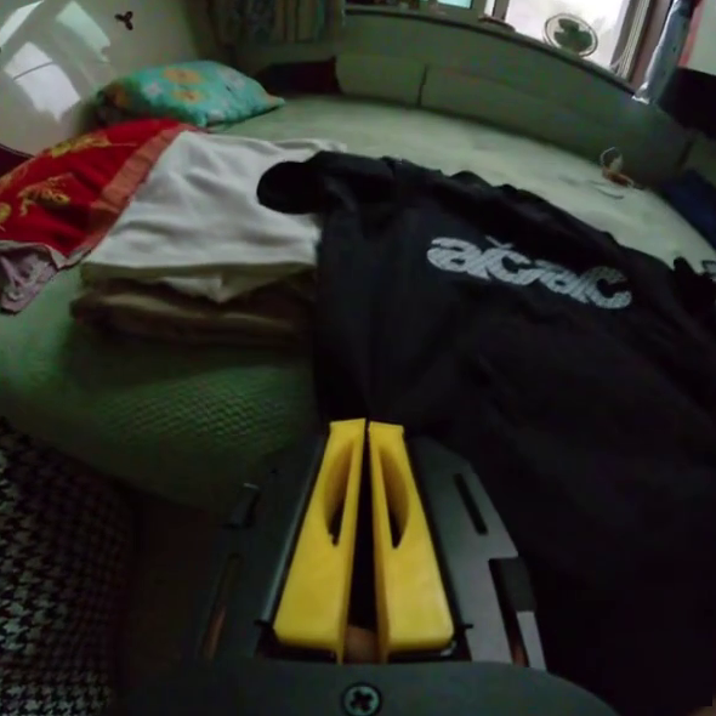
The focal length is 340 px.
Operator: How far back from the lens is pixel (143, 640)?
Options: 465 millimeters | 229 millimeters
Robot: 465 millimeters
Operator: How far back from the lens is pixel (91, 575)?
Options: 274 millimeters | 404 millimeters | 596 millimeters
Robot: 404 millimeters
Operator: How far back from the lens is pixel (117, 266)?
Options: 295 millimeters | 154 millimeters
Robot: 295 millimeters
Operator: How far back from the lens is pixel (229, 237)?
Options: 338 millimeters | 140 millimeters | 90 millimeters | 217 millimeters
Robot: 338 millimeters
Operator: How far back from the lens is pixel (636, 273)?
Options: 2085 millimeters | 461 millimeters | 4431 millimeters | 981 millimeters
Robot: 461 millimeters
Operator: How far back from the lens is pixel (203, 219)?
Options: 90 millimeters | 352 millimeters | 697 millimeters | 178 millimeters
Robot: 352 millimeters
